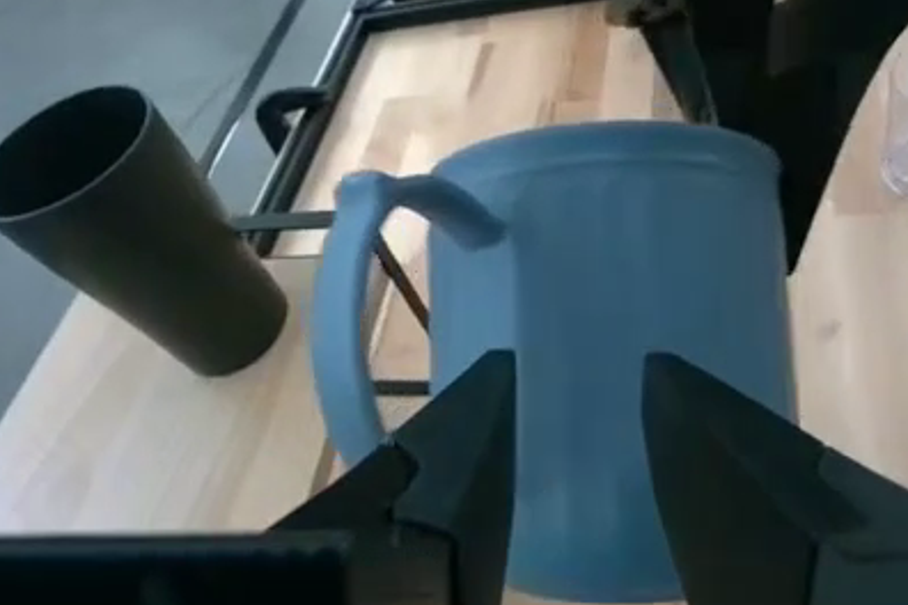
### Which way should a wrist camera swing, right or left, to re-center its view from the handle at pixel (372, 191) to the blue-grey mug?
right

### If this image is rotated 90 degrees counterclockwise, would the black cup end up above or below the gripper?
below

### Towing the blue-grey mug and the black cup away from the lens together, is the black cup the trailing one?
no

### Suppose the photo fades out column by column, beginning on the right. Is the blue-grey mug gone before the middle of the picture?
yes

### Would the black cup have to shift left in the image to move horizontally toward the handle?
no

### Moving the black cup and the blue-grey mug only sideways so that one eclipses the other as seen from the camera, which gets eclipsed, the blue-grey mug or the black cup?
the black cup

